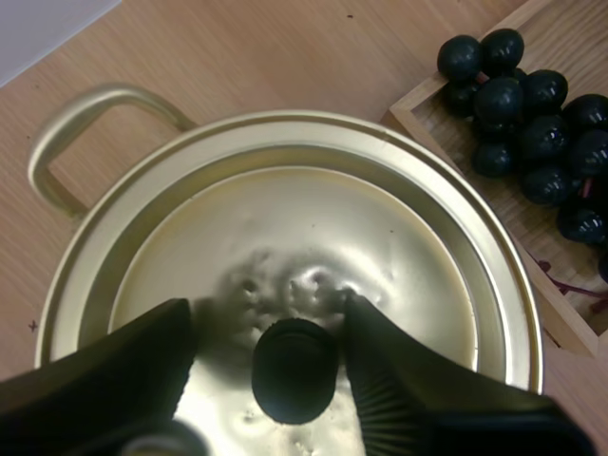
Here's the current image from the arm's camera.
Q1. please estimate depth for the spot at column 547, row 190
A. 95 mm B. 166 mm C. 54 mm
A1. B. 166 mm

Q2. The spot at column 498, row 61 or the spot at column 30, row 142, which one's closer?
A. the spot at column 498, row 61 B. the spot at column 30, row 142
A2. A. the spot at column 498, row 61

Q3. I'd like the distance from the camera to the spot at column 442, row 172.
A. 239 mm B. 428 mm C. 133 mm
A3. C. 133 mm

